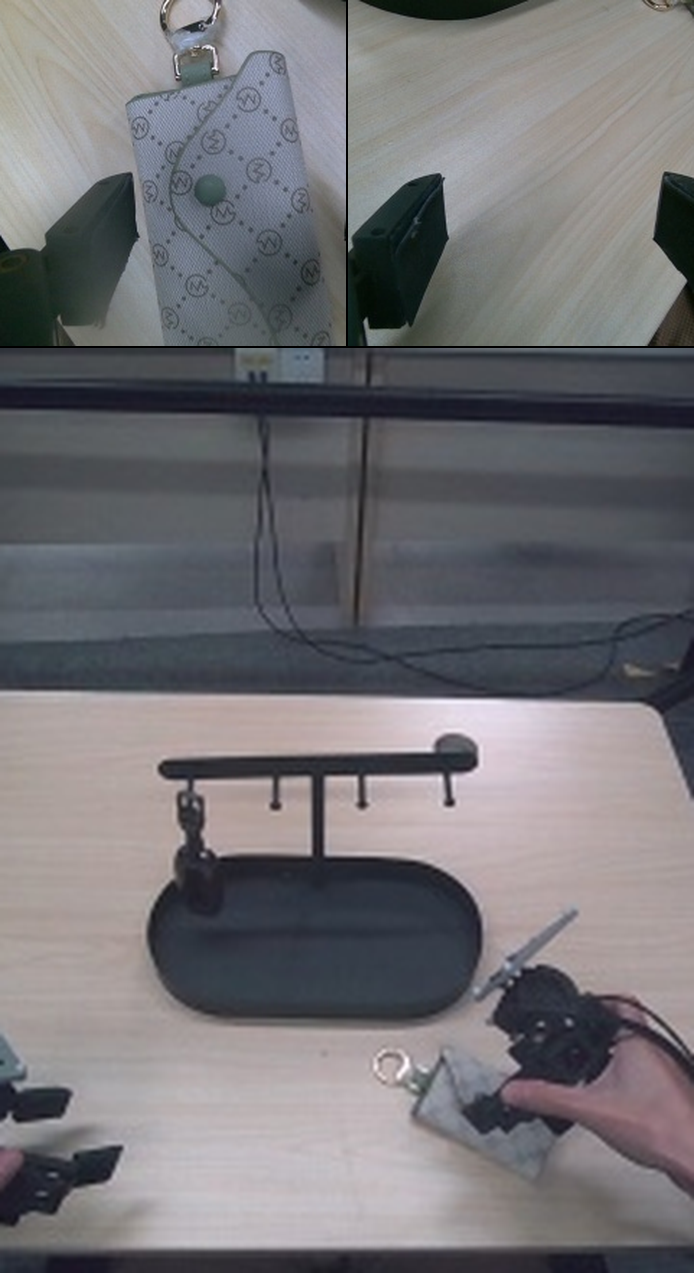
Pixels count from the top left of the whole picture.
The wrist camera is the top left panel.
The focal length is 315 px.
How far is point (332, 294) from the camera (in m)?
0.127
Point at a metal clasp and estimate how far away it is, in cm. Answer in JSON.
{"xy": [192, 28], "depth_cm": 12.6}
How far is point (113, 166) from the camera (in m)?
0.143
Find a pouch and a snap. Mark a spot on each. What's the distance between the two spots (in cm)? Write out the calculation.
Pouch: pixel (232, 209), depth ~ 10.7 cm
Snap: pixel (209, 189), depth ~ 10.6 cm
Difference in the image plane ~ 1.1 cm
Depth difference = 10.7 - 10.6 = 0.1 cm
Straight-line distance = sqrt(difference in the image plane**2 + depth difference**2) = sqrt(1.1**2 + 0.1**2) = 1.1 cm
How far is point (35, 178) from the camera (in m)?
0.150
